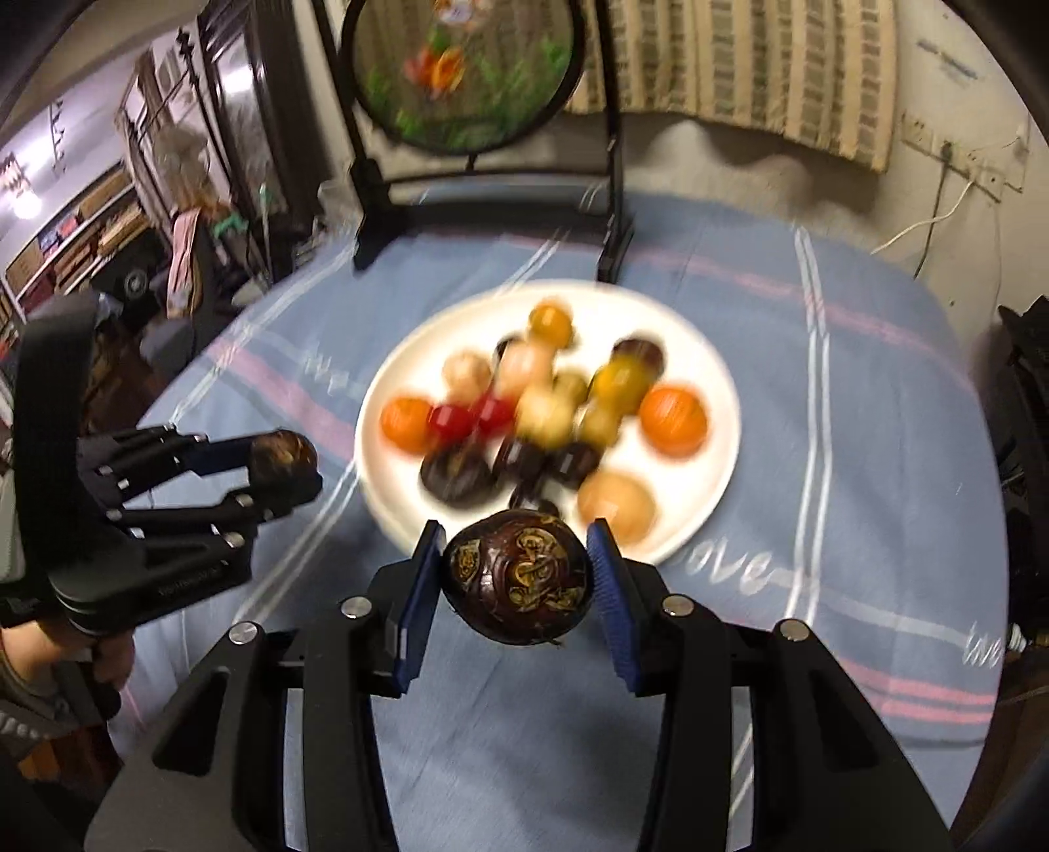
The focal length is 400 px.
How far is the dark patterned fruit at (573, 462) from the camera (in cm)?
23.8
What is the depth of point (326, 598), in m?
0.226
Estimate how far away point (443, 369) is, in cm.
29.5
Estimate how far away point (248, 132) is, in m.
1.012
